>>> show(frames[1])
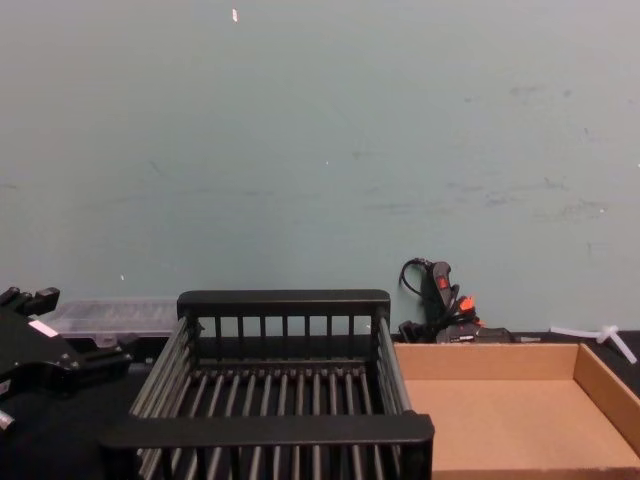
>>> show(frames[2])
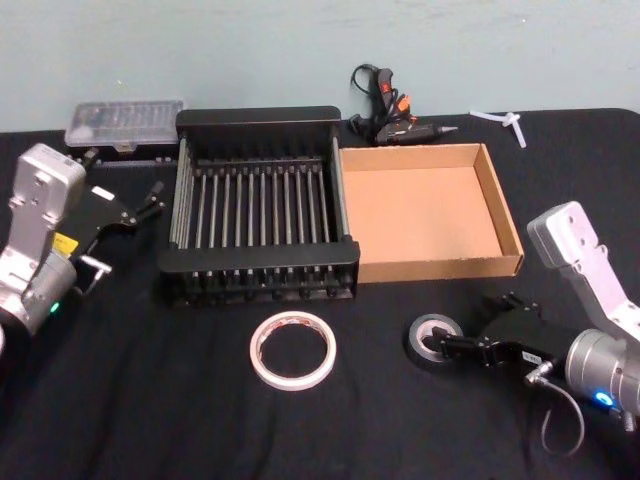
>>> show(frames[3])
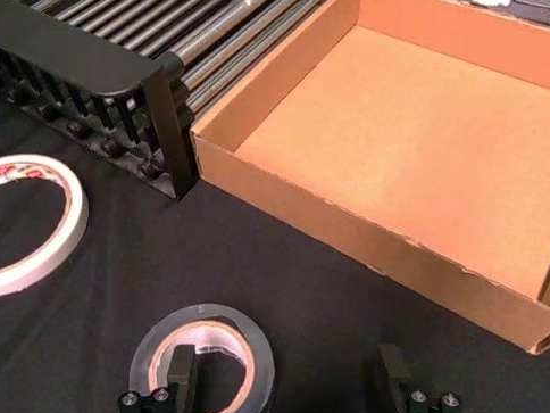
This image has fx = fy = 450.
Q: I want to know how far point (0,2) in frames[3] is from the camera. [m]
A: 0.243
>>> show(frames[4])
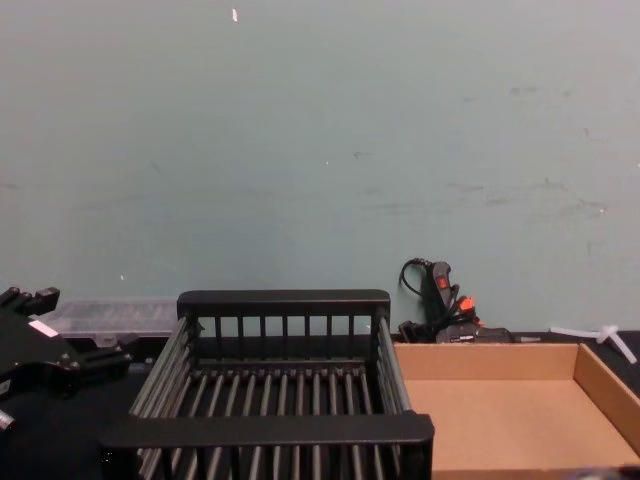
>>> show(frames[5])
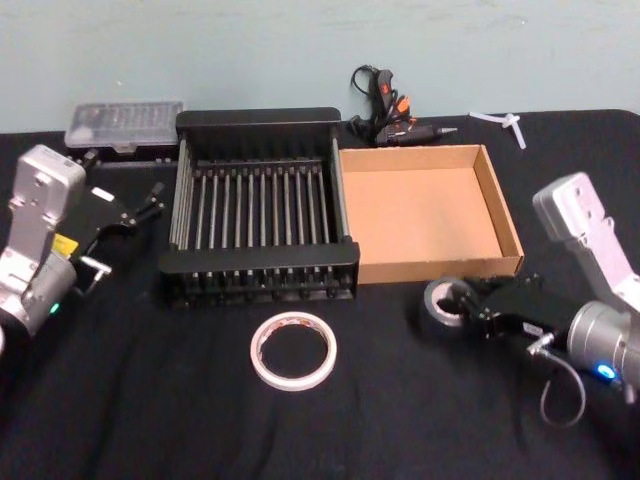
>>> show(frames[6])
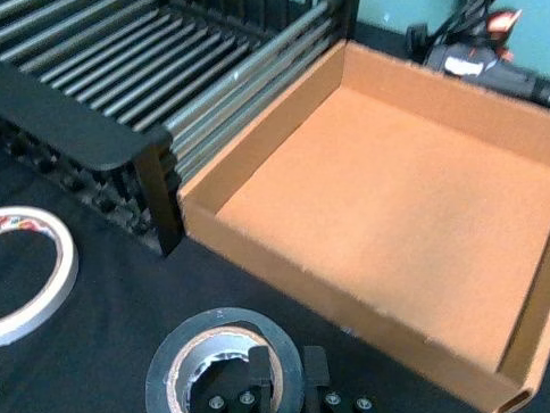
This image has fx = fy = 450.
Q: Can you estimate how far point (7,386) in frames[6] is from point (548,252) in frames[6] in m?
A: 0.314
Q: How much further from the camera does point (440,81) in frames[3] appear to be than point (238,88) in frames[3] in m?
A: 0.061
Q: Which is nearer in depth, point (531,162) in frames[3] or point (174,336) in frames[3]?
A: point (174,336) in frames[3]
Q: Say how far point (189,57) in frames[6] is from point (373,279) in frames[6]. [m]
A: 0.261
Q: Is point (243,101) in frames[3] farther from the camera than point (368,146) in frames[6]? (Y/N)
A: N
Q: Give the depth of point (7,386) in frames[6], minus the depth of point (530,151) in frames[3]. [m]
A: -0.056
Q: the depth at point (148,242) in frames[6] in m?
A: 0.280
